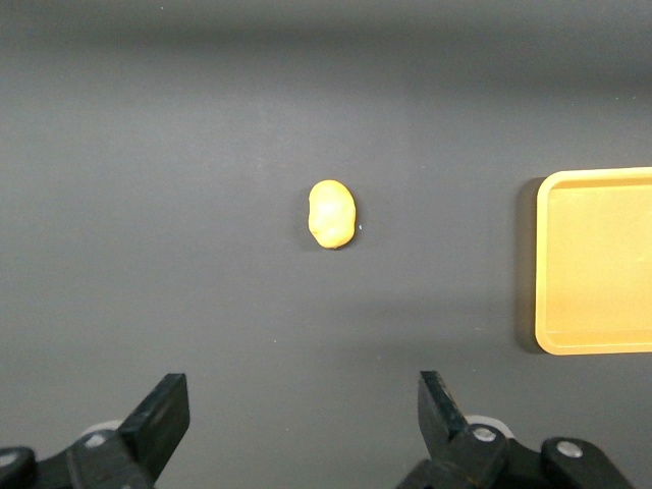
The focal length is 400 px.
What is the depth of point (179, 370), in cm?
61.0
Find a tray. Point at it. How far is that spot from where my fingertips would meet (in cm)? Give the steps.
Where the fingertips would meet: pixel (304, 398), depth ~ 16.4 cm
Tray: pixel (594, 213), depth ~ 56.7 cm
Ahead = object depth - fingertip depth = 56.7 - 16.4 = 40.3 cm
Right of the fingertips ~ 39.5 cm
Down from the fingertips ~ -11.4 cm
Distance = sqrt(ahead**2 + right**2 + down**2) = sqrt(40.3**2 + 39.5**2 + (-11.4)**2) = 57.6 cm
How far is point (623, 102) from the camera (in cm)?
55.3
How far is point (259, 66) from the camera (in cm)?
56.0
